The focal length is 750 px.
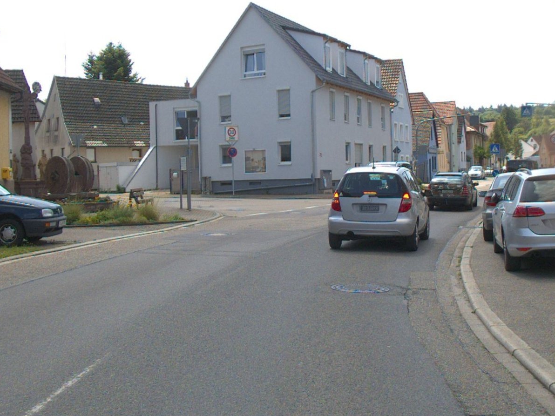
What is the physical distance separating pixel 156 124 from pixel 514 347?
5306 cm

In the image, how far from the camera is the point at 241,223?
847 inches

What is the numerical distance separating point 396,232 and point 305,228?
5.62 metres

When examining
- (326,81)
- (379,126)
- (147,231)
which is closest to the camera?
(147,231)

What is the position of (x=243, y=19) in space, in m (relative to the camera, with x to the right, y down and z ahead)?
(-2.10, -11.25, 46.72)

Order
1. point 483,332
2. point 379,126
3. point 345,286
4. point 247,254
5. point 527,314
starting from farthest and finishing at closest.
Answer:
point 379,126
point 247,254
point 345,286
point 527,314
point 483,332

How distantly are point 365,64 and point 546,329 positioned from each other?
48.2 meters

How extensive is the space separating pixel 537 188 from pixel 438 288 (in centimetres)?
207

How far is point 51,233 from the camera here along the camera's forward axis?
1499 cm

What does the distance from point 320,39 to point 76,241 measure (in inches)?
1305

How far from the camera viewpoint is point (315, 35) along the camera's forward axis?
46351 millimetres

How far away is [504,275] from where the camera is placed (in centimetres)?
1089

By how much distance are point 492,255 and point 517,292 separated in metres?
4.06

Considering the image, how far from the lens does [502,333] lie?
7.28m

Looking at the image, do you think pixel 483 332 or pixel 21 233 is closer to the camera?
pixel 483 332

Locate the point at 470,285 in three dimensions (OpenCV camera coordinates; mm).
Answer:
(2603, 998, 10162)

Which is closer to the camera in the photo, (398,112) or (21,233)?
(21,233)

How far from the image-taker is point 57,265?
1209 cm

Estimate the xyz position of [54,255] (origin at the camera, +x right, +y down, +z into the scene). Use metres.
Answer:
(-4.02, 0.81, 13.56)

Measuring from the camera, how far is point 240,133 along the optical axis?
45338 millimetres

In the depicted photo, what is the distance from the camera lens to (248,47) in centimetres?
4679

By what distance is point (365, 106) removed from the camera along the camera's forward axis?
53.1 metres

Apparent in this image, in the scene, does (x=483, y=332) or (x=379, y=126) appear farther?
(x=379, y=126)
